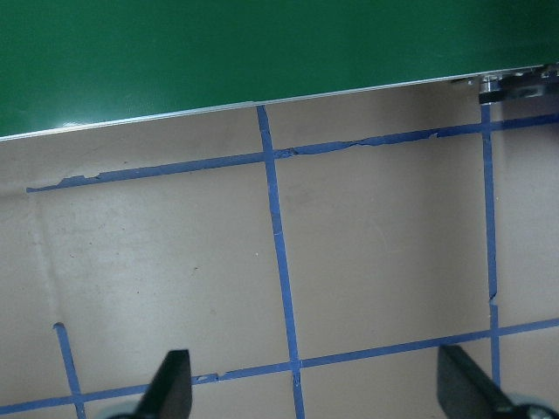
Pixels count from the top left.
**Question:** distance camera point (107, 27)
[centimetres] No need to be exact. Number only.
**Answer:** 33

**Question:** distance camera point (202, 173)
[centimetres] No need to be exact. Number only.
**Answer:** 42

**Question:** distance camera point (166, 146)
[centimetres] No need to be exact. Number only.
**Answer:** 42

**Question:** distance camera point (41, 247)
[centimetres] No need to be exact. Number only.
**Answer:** 42

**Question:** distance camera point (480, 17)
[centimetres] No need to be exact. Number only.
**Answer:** 35

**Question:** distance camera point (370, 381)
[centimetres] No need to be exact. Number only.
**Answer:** 48

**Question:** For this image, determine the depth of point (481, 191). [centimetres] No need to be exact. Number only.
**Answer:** 45

